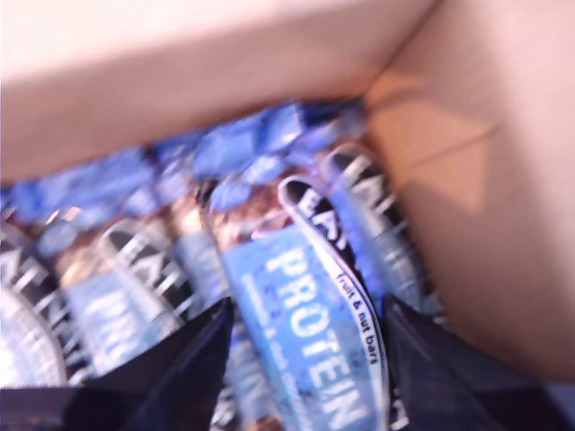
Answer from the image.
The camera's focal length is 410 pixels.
* **measured depth of the spot at (265, 240):** 12cm
* **farther one between the spot at (301, 34) and the spot at (90, 407):** the spot at (301, 34)
* **camera depth of the spot at (103, 65):** 7cm
* **3D dist the spot at (96, 326) to the spot at (103, 65):** 9cm
* **the spot at (96, 326) z-depth:** 13cm
* **true distance the spot at (301, 34) to the spot at (331, 215):** 6cm
